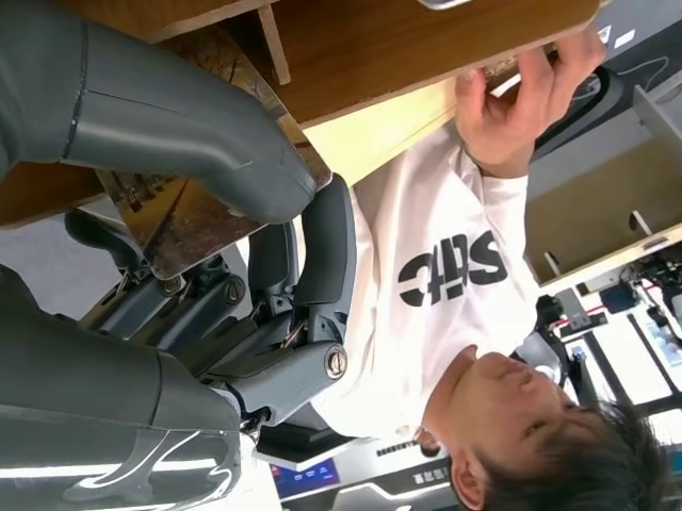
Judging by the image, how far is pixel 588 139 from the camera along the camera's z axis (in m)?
2.517

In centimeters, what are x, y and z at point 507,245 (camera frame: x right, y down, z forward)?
(22.8, -1.4, 65.4)

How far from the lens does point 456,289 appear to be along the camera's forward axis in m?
0.608

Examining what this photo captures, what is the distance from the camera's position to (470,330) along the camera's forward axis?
0.602 m

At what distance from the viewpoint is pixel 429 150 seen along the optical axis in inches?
22.88

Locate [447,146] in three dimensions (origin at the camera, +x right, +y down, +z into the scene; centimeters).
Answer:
(13.1, -13.7, 58.9)

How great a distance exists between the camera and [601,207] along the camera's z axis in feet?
7.844

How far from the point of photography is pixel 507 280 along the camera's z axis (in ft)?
2.120

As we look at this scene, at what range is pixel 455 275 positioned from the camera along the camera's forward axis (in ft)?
1.998

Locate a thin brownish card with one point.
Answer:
[173, 218]

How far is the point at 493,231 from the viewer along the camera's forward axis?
64.5 centimetres
